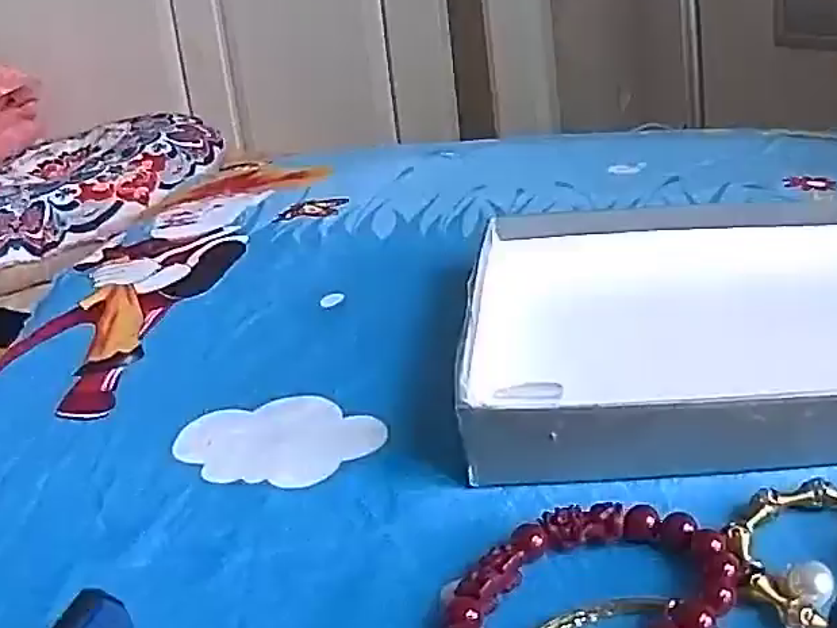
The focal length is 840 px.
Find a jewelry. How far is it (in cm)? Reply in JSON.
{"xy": [683, 623], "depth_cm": 20.8}
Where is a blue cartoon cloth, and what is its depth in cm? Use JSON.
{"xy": [217, 428], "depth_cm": 33.5}
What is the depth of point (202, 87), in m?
1.07
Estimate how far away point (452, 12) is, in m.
0.94
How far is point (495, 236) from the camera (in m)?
0.42
